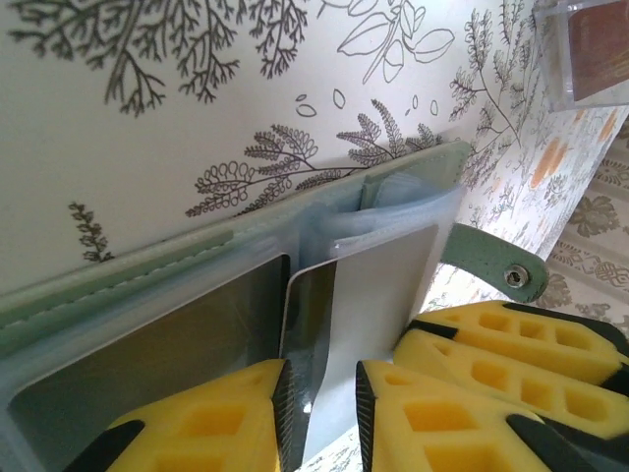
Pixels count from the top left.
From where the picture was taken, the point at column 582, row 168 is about 0.429 m away.
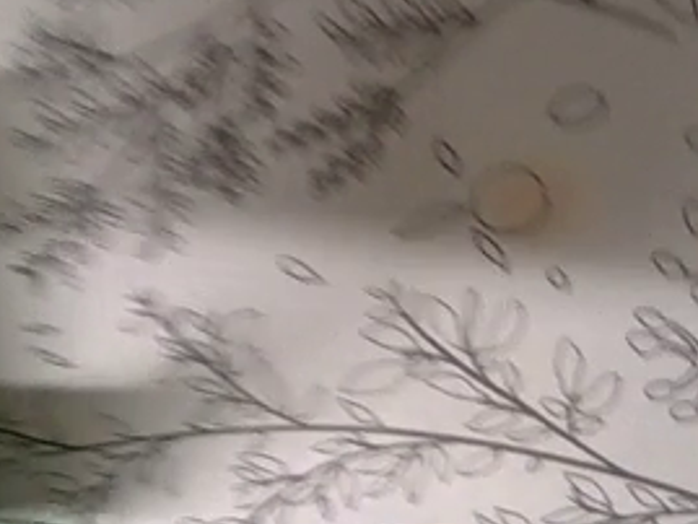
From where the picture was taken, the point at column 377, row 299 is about 0.135 m away.
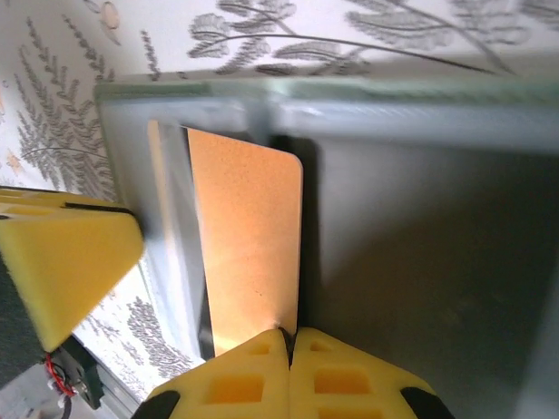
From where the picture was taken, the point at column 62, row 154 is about 0.167 m away.
